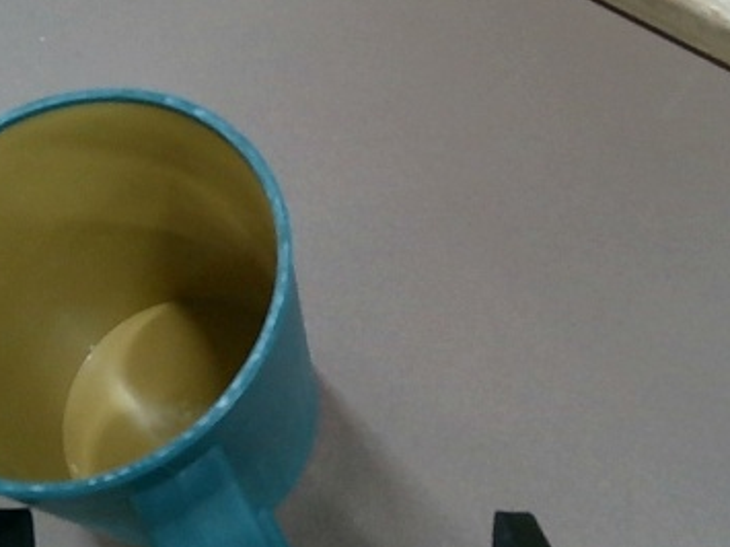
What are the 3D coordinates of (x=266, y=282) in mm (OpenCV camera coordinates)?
(-27, 2, 219)

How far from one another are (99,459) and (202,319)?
0.05 m

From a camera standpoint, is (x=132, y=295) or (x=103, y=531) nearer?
(x=103, y=531)

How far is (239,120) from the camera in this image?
0.918ft

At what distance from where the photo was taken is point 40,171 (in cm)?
17.2

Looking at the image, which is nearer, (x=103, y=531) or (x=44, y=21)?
(x=103, y=531)

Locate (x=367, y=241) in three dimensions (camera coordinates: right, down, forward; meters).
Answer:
(0.000, -0.010, 0.256)

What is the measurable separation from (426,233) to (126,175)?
4.13 inches

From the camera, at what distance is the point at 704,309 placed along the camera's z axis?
0.791 ft

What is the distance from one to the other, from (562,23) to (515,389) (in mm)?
142

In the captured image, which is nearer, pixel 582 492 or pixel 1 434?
pixel 1 434

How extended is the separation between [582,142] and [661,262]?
1.91 inches

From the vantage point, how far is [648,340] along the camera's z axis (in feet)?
0.78

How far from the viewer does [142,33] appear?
300 millimetres

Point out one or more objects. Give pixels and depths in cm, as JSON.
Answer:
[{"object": "cup", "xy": [91, 311], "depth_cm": 22.4}]

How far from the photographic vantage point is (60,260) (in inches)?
7.86

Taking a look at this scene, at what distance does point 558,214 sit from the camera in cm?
25.7

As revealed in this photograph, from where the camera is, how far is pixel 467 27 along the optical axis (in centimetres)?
29.5
